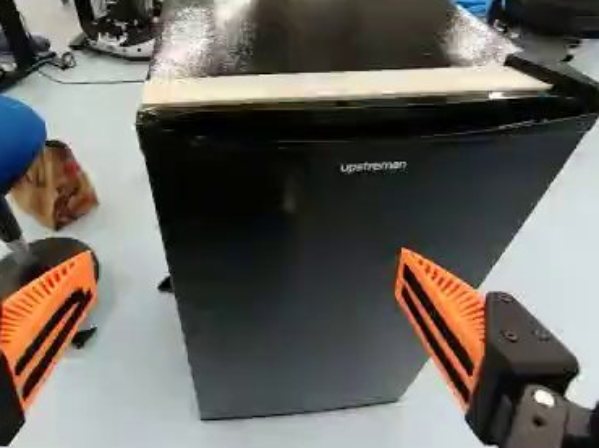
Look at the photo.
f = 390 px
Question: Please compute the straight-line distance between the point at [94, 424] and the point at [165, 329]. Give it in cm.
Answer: 26.6 cm.

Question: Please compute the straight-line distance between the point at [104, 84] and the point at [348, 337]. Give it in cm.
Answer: 186.6 cm.

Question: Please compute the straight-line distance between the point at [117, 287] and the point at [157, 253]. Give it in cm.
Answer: 16.1 cm.

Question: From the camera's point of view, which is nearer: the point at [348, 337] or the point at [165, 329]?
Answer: The point at [348, 337].

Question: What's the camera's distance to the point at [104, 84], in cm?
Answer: 187.5 cm.

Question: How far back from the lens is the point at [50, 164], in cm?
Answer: 105.2 cm.

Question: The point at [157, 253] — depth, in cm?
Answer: 121.2 cm.

